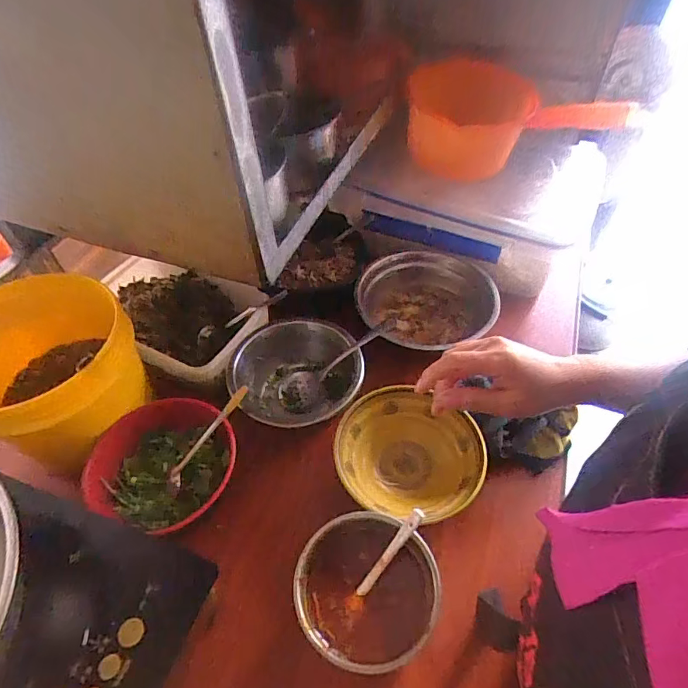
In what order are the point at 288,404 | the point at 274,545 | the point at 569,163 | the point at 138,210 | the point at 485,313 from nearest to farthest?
the point at 138,210
the point at 274,545
the point at 288,404
the point at 485,313
the point at 569,163

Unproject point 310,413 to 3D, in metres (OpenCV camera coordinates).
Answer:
(-0.047, 0.099, 0.652)

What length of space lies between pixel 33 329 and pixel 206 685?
1.546 feet

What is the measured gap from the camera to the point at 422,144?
0.739m

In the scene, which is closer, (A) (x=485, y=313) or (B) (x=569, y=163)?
(A) (x=485, y=313)

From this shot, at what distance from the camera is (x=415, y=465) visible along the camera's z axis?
57.8 cm

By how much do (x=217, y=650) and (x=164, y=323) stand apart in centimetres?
44.1

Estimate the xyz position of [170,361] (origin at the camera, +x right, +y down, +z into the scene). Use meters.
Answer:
(-0.232, 0.024, 0.616)

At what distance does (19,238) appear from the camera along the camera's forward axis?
592 mm

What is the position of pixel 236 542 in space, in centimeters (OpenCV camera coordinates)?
(-12.8, 23.5, 54.6)

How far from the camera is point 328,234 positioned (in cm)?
77.4

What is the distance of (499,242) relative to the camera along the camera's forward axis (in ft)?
2.323

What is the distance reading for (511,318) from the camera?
775mm

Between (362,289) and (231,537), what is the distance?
1.346 ft

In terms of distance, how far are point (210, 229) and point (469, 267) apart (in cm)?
46.0

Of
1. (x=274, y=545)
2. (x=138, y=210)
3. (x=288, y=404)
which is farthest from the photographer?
(x=288, y=404)

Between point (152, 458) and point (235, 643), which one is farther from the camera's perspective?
point (152, 458)

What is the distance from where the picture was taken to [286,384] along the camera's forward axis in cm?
66.4

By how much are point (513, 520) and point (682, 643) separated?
418 millimetres

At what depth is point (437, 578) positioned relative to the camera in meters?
0.442

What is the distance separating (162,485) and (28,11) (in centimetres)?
47.7

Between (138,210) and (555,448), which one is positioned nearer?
(138,210)

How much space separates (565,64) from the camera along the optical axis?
85.1cm
